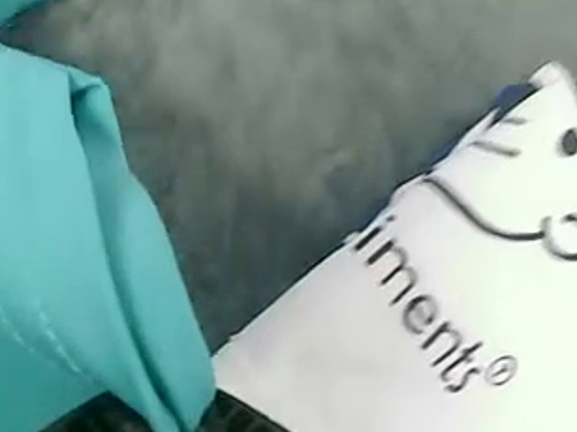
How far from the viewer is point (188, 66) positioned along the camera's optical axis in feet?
0.948

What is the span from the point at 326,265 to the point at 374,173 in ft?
0.206

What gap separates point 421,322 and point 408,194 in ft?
0.139

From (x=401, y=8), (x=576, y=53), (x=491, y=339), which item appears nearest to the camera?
(x=491, y=339)

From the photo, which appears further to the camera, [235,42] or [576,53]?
[576,53]

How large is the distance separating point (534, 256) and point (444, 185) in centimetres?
4.6

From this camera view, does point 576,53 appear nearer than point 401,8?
No

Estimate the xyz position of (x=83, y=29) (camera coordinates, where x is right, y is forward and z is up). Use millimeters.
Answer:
(-66, 273, 60)

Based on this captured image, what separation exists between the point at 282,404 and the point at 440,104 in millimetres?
138

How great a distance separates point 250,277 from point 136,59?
8.4 cm

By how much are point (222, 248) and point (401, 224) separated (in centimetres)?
6.2

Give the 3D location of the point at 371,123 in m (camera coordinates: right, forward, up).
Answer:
(0.031, 0.319, 0.034)

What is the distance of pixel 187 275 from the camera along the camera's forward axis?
0.286 m

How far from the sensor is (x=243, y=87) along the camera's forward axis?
29.7 centimetres

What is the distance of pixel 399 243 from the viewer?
0.274m

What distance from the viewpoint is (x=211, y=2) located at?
29.3 cm

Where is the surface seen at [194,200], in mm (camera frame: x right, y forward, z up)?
(-32, 288, 5)

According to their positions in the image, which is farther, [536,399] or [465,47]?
[465,47]

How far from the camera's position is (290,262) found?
0.303m

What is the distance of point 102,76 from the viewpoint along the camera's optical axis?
0.905 ft

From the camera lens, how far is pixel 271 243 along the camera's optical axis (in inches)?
11.81

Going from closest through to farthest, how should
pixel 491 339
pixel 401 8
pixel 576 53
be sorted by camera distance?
pixel 491 339, pixel 401 8, pixel 576 53

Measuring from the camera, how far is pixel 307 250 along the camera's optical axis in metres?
0.306
